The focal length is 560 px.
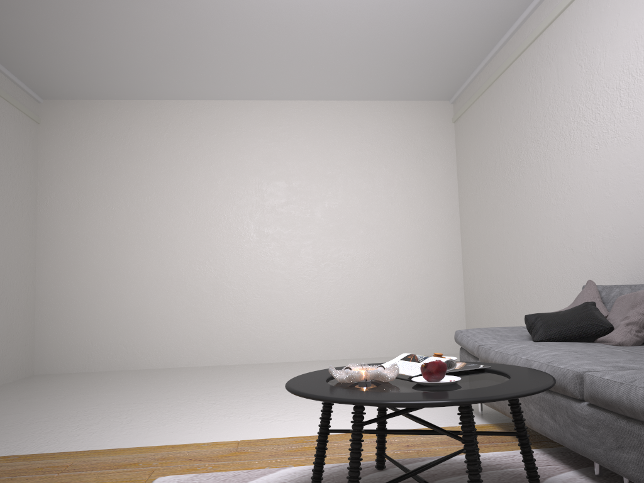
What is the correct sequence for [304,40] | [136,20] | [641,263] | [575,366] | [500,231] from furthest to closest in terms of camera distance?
[500,231]
[304,40]
[136,20]
[641,263]
[575,366]

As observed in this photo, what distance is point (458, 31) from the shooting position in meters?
5.29

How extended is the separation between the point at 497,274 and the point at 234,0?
3664mm

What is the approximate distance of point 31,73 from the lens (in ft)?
19.3

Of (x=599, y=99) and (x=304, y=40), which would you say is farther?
(x=304, y=40)

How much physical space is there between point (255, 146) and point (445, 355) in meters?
3.44

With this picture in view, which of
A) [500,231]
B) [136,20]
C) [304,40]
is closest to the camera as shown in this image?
[136,20]

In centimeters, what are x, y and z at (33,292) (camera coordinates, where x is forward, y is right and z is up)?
(635, -354, -58)

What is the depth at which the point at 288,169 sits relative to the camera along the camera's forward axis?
687cm

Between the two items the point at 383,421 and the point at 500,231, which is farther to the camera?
the point at 500,231

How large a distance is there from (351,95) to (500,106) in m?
1.96

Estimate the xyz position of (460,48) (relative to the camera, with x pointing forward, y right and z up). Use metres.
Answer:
(5.66, 1.17, 1.97)

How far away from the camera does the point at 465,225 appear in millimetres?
6854

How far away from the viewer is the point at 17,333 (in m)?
5.95

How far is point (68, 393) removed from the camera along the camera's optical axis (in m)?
4.86

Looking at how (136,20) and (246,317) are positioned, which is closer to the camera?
(136,20)

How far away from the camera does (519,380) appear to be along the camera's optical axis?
6.05ft

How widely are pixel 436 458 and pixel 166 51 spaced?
4.67m

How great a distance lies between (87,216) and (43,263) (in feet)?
2.36

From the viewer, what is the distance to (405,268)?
272 inches

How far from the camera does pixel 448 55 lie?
19.0 ft

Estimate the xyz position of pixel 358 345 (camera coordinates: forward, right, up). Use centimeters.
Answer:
(675, 17, -125)

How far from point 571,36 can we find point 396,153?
300cm
